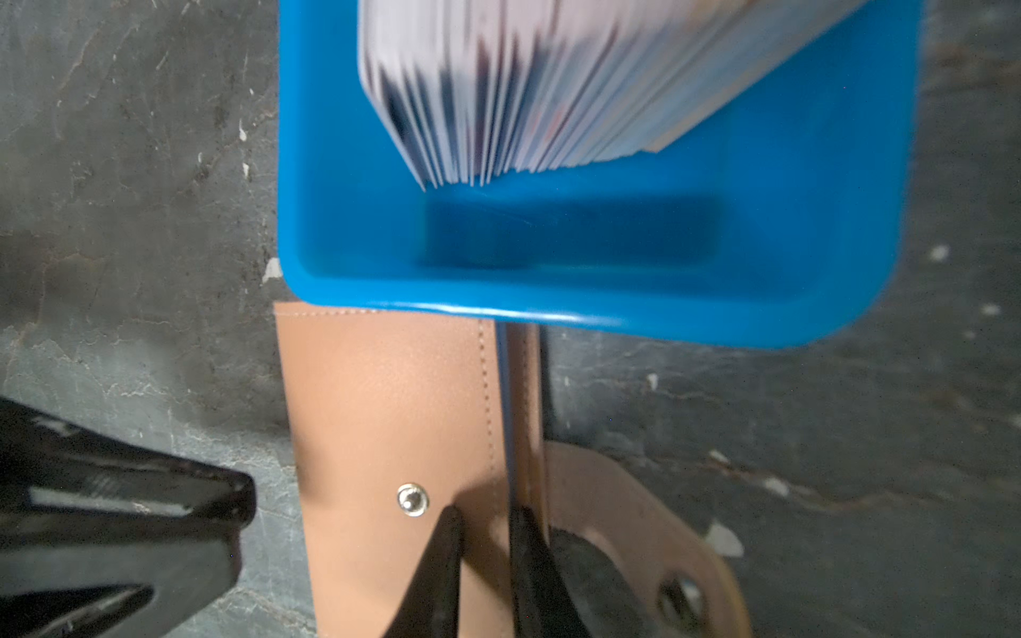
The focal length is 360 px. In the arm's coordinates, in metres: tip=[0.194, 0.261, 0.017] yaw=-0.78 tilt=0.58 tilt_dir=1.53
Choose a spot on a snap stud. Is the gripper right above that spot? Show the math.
Snap stud: at (411, 499)
Going straight down, the gripper lands at: (494, 523)
Offset right in the image ≈ -0.022 m
Offset up in the image ≈ 0.004 m
Image right, in the arm's axes = (cos(yaw), sin(yaw)) = (cos(-0.78), sin(-0.78)) = (0.711, -0.703)
Image up, in the arm's axes = (-sin(yaw), cos(yaw)) = (0.703, 0.711)
Move = offset right × image right + offset up × image up = -0.022 × (0.711, -0.703) + 0.004 × (0.703, 0.711) = (-0.013, 0.018) m
Target = tip + move = (0.194, 0.261) + (-0.013, 0.018) = (0.181, 0.279) m
Length of the move = √((-0.013)² + 0.018²) = 0.022 m
Lined up (within 0.02 m)? 0.022 ≥ 0.02, so no
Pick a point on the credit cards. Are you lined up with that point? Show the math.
Credit cards: at (552, 83)
Going straight down, the gripper lands at: (494, 523)
Offset right in the image ≈ 0.024 m
Offset up in the image ≈ 0.084 m
Image right, in the arm's axes = (cos(yaw), sin(yaw)) = (cos(-0.78), sin(-0.78)) = (0.711, -0.703)
Image up, in the arm's axes = (-sin(yaw), cos(yaw)) = (0.703, 0.711)
Move = offset right × image right + offset up × image up = 0.024 × (0.711, -0.703) + 0.084 × (0.703, 0.711) = (0.076, 0.043) m
Target = tip + move = (0.194, 0.261) + (0.076, 0.043) = (0.270, 0.304) m
Length of the move = √(0.076² + 0.043²) = 0.087 m
Lined up (within 0.02 m)? 0.087 ≥ 0.02, so no
